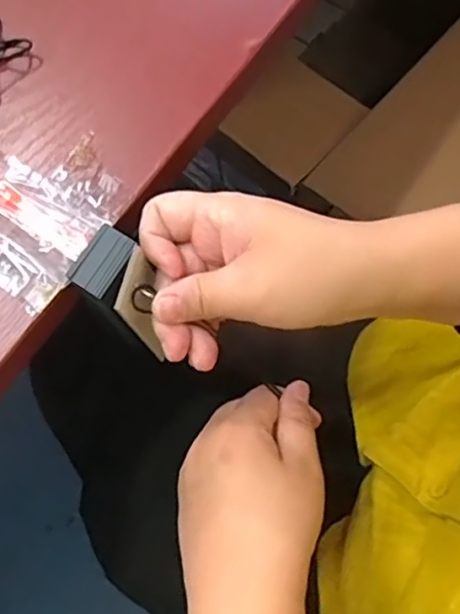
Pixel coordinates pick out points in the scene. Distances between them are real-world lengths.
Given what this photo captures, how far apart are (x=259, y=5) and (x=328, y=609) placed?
0.410 metres

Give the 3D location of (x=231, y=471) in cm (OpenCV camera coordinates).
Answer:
(0.0, 7.9, 30.0)

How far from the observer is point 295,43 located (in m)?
1.194

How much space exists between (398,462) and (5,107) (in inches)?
12.57

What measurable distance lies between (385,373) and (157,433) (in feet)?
0.599

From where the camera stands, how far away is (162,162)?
0.999 ft

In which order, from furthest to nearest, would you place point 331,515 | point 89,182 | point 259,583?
point 331,515 → point 89,182 → point 259,583

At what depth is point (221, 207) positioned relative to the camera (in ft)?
0.912

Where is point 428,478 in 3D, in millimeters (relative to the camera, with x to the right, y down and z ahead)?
(124, 106, 390)

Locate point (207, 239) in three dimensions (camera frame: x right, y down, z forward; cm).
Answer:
(-1.1, -3.2, 28.5)

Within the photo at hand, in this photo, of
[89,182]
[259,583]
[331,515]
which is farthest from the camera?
[331,515]

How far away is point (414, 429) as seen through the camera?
40.5 cm

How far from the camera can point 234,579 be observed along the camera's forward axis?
0.278m

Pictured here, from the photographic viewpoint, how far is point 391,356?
46.0 centimetres

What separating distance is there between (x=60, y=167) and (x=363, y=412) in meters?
0.304

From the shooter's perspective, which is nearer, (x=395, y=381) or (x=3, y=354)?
(x=3, y=354)

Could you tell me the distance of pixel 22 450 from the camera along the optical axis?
0.995 metres

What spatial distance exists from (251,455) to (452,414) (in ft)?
0.544

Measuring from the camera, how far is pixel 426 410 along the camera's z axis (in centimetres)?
40.7

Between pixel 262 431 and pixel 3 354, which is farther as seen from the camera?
pixel 262 431

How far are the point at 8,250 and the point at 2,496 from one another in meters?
0.807

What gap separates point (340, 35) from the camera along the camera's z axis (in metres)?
1.239

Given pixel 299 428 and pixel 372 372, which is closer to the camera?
pixel 299 428
